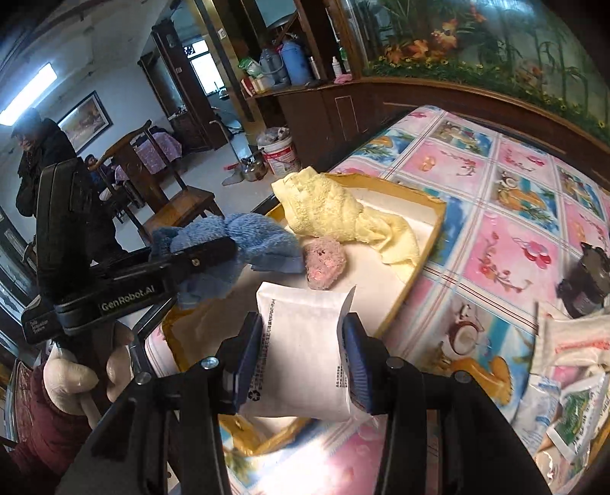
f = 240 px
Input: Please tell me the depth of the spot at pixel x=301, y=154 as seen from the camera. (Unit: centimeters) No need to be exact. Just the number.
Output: 174
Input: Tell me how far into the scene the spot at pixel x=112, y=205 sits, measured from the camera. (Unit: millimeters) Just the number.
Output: 2745
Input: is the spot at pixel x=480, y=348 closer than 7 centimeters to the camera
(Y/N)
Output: N
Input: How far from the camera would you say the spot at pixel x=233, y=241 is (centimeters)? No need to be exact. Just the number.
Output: 17
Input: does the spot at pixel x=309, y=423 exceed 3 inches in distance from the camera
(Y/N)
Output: Y
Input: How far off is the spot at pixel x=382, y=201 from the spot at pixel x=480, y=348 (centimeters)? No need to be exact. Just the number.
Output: 20
